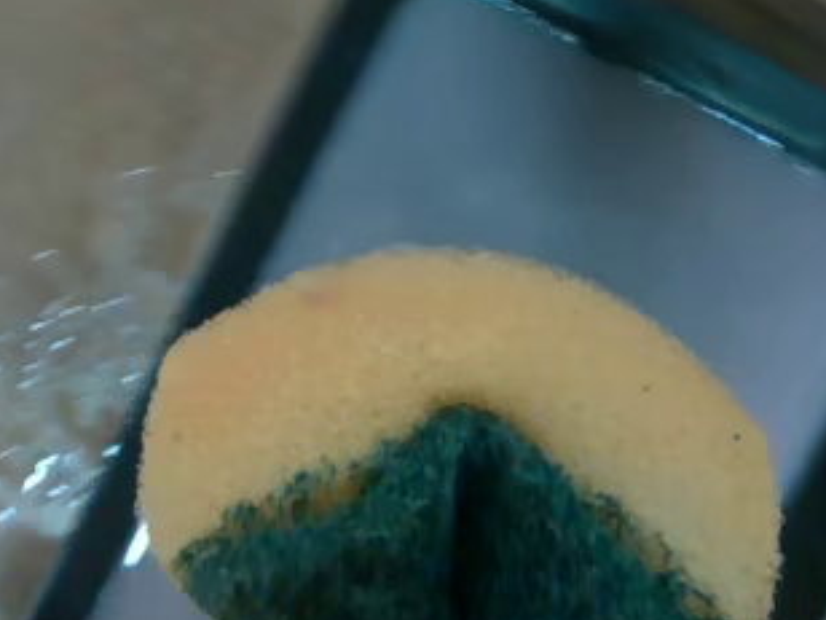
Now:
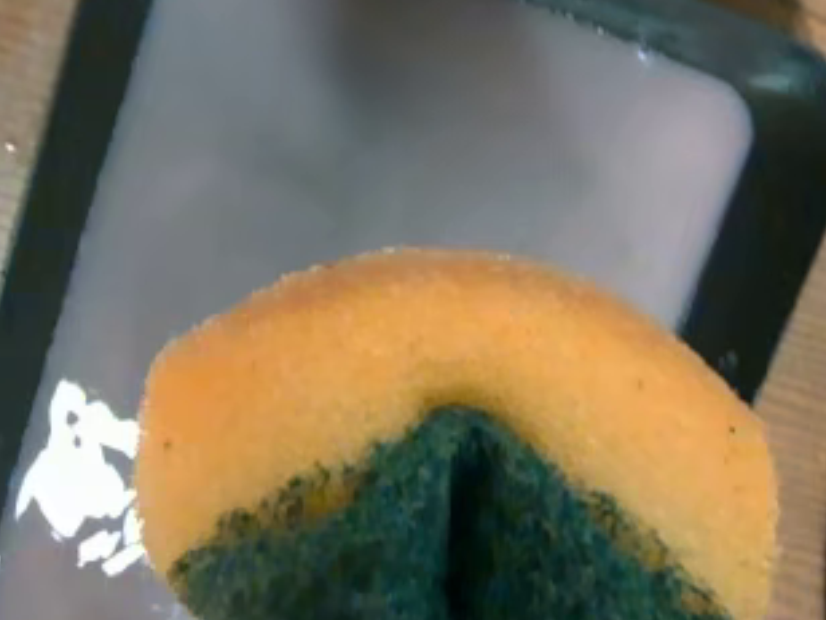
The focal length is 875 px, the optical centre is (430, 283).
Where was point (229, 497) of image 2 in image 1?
moved
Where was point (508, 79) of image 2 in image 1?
[672, 175]
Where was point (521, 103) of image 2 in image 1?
[682, 199]
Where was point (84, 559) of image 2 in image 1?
hidden
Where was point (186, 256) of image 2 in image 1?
hidden
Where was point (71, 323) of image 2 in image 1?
hidden
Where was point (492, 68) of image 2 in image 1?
[658, 163]
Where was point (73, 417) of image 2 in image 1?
hidden
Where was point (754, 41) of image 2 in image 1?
out of view
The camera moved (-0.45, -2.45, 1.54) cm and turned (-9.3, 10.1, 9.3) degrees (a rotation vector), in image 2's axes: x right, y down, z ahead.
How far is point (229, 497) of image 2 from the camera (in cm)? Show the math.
Match in image 1: it moved, so can't triangulate
Depth by eye: about 8.2 cm
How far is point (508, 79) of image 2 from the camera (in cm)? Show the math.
Match in image 1: (672, 175)
Lens distortion: small
With the camera's turn undone = (672, 175) rotated by (9.3, -10.1, -9.3) degrees = (486, 6)
Shift in y = 6 - 79 = -73 px
Pixels from centre = 6 - 283 = -277 px
Depth = (focal length * move down - pixels from centre * move ahead) / shift = (875 * (-2.45) - (-277) * 1.54) / (-73) = (-2143.75 - (-426.58)) / (-73) = -1717.17 / (-73) = 23.5 cm
